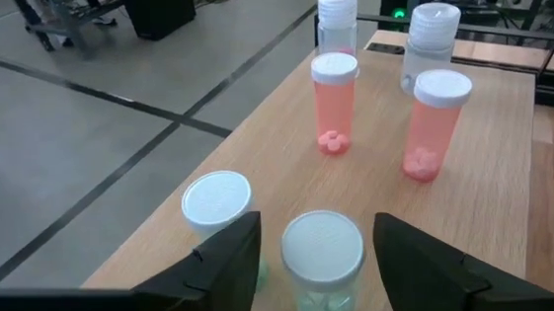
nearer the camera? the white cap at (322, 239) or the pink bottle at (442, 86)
The white cap.
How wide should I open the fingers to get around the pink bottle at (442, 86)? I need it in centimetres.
2.3 centimetres.
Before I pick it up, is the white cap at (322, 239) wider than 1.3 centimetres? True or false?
True.
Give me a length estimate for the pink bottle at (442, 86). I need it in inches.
2.5 inches.
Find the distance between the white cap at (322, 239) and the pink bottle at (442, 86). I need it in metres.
0.107 metres.
